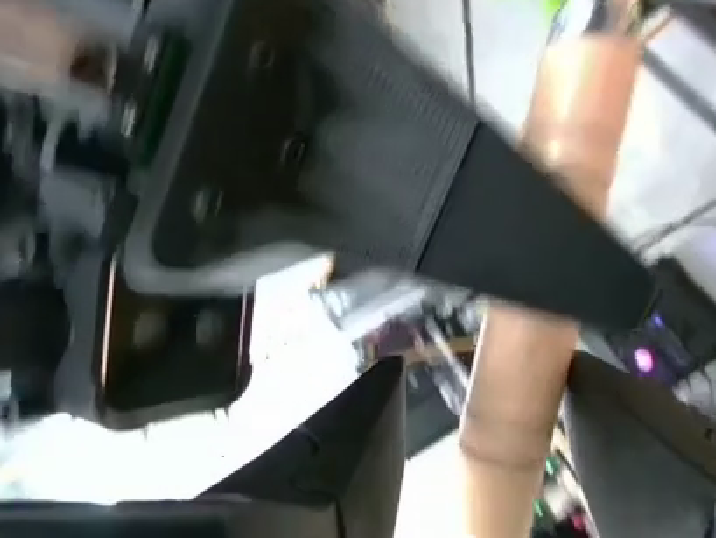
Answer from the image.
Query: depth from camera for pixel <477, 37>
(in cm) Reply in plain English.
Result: The estimated depth of pixel <477, 37> from the camera is 295.9 centimeters.
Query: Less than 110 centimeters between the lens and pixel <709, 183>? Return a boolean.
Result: False
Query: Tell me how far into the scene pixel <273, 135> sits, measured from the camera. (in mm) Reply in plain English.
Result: Pixel <273, 135> lies at roughly 94 millimeters from the camera.
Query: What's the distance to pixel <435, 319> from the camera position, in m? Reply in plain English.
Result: In camera coordinates, pixel <435, 319> has a depth of 3.150 meters.
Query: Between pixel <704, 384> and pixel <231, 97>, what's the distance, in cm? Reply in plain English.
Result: Taking depth into account, pixel <704, 384> and pixel <231, 97> are 263.4 centimeters apart.
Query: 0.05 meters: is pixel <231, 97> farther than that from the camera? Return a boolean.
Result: True
